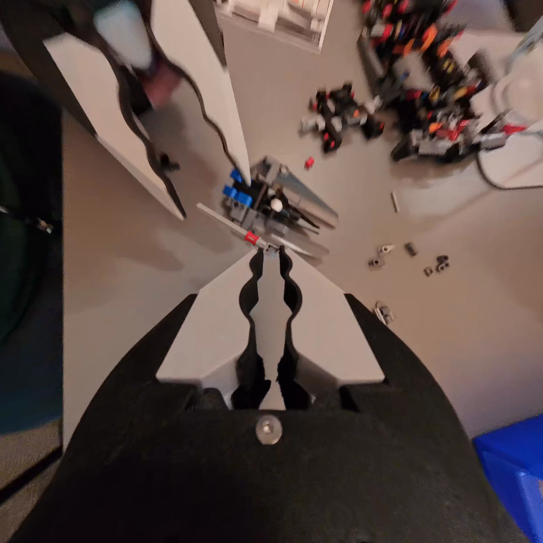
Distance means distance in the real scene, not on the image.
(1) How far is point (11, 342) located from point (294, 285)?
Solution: around 33.5 centimetres
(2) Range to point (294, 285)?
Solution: around 10.0 centimetres
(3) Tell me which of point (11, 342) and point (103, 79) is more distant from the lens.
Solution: point (11, 342)
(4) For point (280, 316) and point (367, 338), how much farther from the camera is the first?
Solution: around 14.3 centimetres
